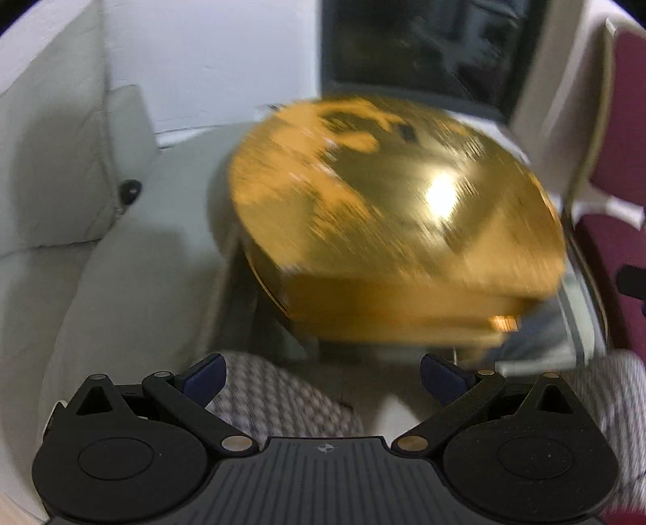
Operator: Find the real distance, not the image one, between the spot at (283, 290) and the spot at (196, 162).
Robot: ~30.3 cm
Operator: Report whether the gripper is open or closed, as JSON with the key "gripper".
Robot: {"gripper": "open"}
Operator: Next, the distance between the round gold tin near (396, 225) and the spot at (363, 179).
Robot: ~5.7 cm
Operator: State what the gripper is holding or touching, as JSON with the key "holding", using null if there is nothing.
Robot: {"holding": null}
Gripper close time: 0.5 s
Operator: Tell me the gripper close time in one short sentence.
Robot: The gripper close time is 0.5 s.
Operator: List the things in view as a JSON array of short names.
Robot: ["shiny gold rounded object", "light grey sofa", "dark red chair", "checked fabric", "black gripper", "white wall", "dark glass panel"]
